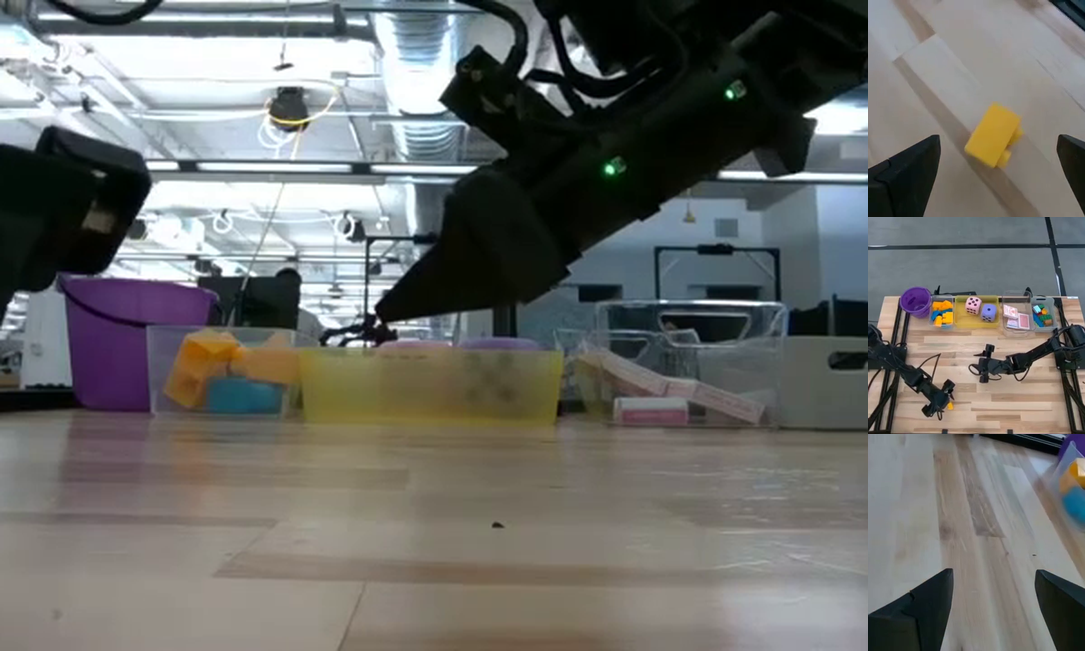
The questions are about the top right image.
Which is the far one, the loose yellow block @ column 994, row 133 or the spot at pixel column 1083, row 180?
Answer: The loose yellow block @ column 994, row 133.
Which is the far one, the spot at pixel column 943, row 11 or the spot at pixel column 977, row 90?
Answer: The spot at pixel column 943, row 11.
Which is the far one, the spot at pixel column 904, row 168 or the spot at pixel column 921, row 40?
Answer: The spot at pixel column 921, row 40.
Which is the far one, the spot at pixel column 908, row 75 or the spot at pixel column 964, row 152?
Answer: The spot at pixel column 908, row 75.
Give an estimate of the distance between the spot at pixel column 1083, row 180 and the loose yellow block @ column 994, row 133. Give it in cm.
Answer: 4.8 cm.
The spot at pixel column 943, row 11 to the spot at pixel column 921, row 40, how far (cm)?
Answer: 3.5 cm.
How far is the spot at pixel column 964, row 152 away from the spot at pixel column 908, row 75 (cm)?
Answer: 7.6 cm.
